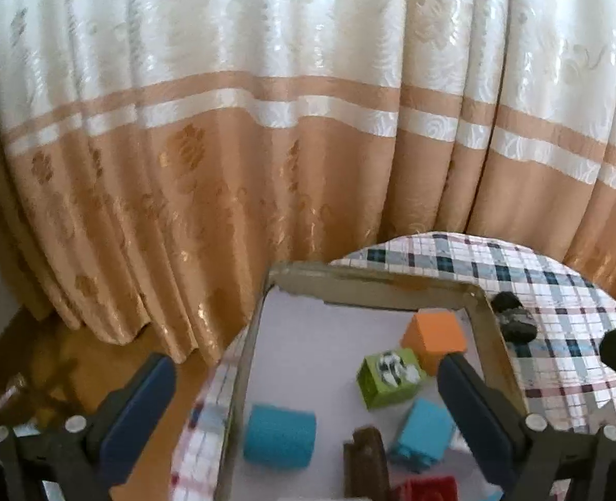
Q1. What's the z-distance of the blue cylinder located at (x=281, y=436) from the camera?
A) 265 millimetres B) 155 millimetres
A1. B)

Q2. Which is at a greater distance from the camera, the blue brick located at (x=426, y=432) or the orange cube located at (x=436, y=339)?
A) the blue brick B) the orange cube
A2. B)

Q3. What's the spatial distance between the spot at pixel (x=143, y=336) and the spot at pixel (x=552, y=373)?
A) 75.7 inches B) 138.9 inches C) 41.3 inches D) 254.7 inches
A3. C)

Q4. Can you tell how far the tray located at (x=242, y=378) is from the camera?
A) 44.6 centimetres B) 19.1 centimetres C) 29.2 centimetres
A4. B)

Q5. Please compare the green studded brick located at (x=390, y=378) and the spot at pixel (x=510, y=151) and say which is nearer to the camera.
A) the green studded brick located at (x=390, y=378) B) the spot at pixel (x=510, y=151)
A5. A)

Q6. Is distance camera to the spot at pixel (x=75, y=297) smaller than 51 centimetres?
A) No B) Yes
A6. A)

